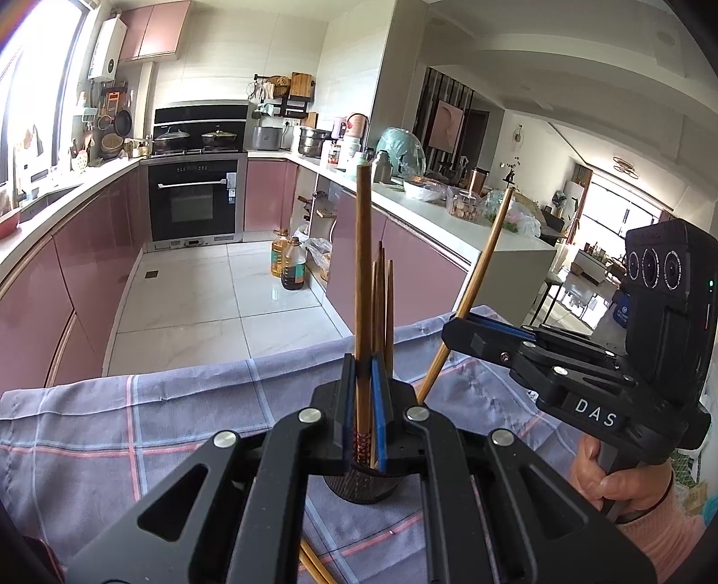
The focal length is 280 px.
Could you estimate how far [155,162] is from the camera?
149.2 centimetres

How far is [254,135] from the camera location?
6.492 ft

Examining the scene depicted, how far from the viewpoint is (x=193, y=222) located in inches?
76.23

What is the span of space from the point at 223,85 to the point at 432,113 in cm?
257.4

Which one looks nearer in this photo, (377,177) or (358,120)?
(377,177)

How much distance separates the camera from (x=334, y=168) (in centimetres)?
152.3

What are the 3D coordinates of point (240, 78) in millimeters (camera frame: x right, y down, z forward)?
(-1125, -1976, 1830)

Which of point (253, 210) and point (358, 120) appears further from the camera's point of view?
point (253, 210)

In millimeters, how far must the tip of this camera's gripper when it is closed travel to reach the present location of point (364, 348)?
16

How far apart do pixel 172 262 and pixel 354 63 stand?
2.068 metres

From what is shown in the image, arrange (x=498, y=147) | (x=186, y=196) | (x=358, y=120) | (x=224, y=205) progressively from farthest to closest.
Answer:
(x=498, y=147) > (x=224, y=205) > (x=186, y=196) > (x=358, y=120)

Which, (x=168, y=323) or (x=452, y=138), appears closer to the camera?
(x=168, y=323)

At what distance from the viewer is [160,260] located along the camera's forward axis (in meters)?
1.760

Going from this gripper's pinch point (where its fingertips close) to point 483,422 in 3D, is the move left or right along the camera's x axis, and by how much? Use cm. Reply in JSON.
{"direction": "right", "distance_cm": 16.4}

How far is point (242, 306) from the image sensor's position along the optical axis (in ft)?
5.132

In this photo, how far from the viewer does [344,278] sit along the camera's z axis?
1.396m

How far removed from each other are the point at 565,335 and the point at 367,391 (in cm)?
14.6

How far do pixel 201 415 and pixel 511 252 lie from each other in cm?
83.6

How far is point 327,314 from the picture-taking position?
1.660 meters

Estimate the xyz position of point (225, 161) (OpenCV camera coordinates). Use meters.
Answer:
(-1.053, -0.997, 1.803)

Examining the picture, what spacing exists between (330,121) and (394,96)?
0.723 metres

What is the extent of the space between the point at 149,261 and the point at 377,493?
232.9 centimetres

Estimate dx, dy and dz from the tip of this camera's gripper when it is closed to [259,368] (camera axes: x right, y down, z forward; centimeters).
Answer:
(-12.6, 6.3, 18.8)

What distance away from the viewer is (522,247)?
2.654 ft

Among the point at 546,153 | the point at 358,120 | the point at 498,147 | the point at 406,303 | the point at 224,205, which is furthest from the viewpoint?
the point at 546,153

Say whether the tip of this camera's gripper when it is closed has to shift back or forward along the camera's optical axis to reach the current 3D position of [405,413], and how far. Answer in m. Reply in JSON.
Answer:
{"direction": "back", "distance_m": 0.049}

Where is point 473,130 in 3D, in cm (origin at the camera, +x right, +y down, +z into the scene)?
(176.1, -250.1, 354.3)
